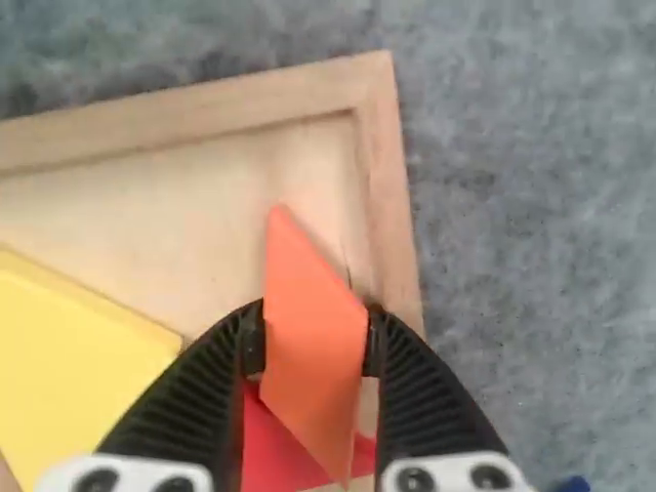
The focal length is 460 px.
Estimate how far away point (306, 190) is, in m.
0.108
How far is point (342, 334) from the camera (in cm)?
11.3
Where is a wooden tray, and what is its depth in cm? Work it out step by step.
Pixel: (141, 195)
Opposite edges: (189, 87), (216, 320)
Size in the image = √((216 - 189)² + (320 - 87)²) = 235 px
Actual size ≈ 5.5 cm
Depth = focal length × actual size / size in the image = 460 × 5.5 / 235 = 10.8 cm
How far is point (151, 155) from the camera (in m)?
0.100
